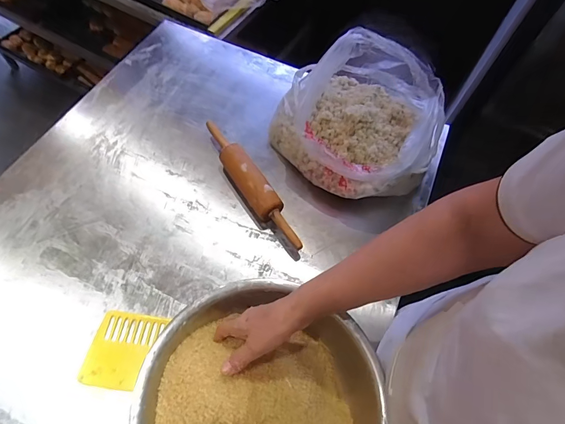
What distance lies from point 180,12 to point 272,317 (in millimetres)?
974

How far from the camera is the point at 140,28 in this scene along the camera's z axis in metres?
1.521

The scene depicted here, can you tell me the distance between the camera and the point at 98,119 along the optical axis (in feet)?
2.632

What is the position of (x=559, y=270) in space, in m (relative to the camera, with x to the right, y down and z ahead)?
(0.181, 0.038, 0.232)

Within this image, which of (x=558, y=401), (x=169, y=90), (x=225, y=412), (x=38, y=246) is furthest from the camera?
(x=169, y=90)

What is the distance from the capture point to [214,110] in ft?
2.785

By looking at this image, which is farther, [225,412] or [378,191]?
[378,191]

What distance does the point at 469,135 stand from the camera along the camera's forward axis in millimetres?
1073

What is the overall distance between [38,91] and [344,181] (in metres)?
1.926

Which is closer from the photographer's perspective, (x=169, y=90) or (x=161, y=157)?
(x=161, y=157)

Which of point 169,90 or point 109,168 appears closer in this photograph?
point 109,168

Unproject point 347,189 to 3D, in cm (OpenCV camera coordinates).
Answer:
(12.8, -4.4, 69.9)

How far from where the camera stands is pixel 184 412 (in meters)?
0.457

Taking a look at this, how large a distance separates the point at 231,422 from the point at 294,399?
0.099 m

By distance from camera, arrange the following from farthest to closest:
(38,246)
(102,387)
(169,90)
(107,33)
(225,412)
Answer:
(107,33), (169,90), (38,246), (102,387), (225,412)

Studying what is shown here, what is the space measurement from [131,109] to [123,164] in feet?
0.499

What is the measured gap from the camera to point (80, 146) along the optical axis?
76.6 centimetres

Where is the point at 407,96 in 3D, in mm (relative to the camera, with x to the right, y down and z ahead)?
(263, -243, 747)

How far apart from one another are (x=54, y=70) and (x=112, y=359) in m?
1.762

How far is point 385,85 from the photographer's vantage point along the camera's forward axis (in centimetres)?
79.5

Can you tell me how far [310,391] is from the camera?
517 mm

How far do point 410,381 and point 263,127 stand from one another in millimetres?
610

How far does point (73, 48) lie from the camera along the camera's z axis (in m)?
1.494
